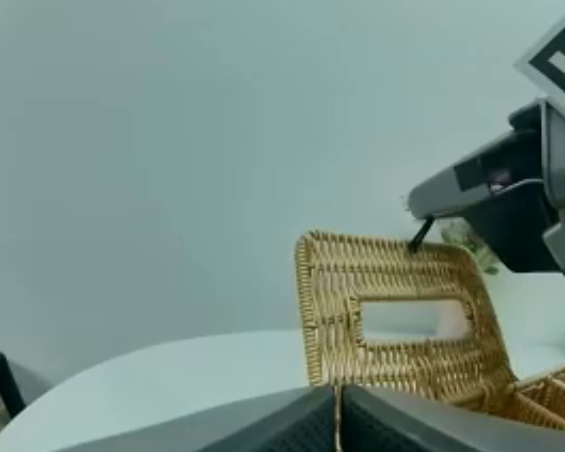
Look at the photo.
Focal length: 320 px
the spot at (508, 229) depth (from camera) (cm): 19.2
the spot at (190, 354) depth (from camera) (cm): 42.1
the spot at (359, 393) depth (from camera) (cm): 9.5
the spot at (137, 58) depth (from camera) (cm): 65.0
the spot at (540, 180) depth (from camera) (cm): 15.3
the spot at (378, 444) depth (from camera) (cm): 7.9
